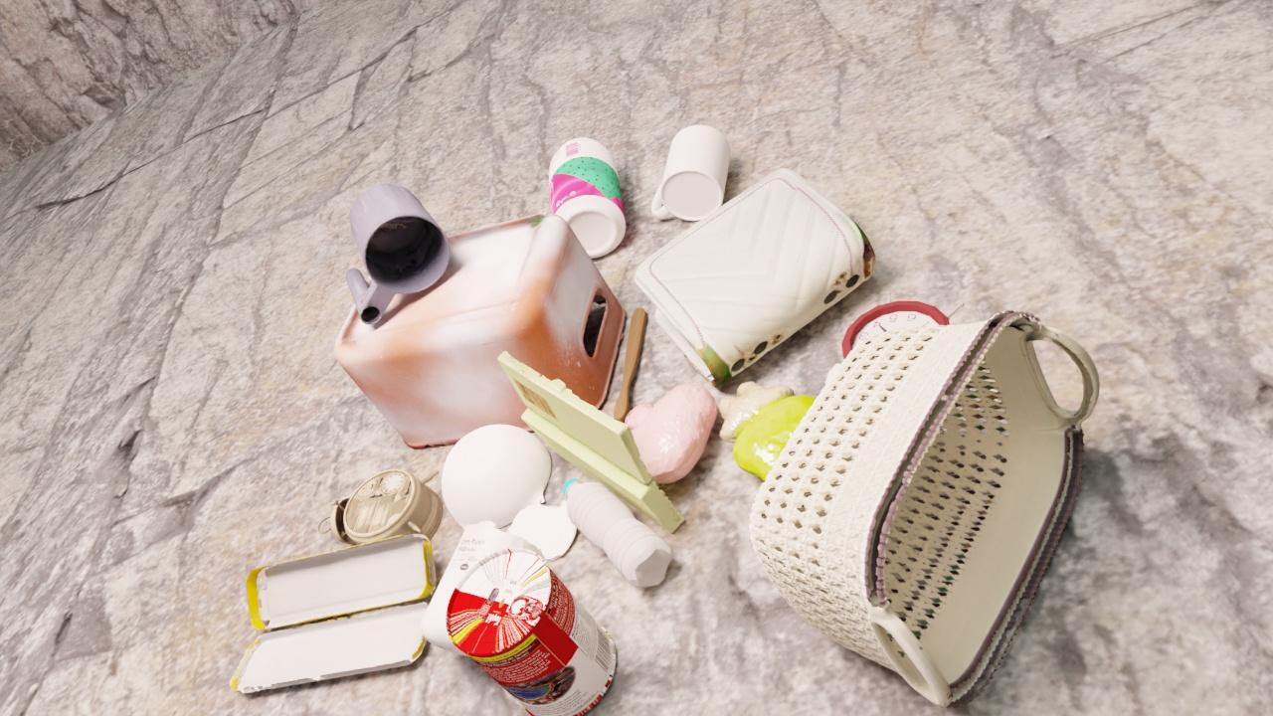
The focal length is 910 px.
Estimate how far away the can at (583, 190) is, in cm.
113.6
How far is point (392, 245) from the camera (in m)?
0.89
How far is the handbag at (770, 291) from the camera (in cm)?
89.2
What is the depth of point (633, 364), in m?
0.94
